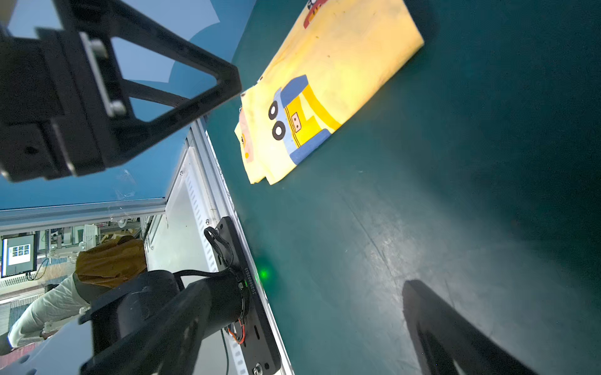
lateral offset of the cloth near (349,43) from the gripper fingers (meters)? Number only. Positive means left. -0.039
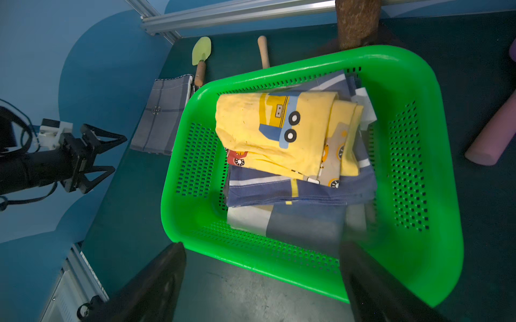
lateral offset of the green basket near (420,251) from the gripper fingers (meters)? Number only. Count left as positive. -0.158
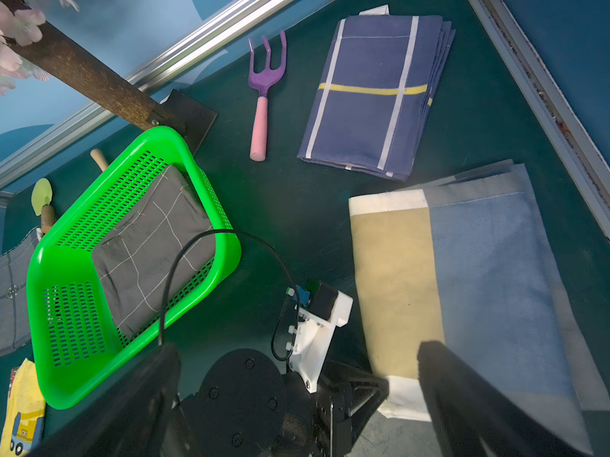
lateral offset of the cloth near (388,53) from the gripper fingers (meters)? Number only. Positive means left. -0.136
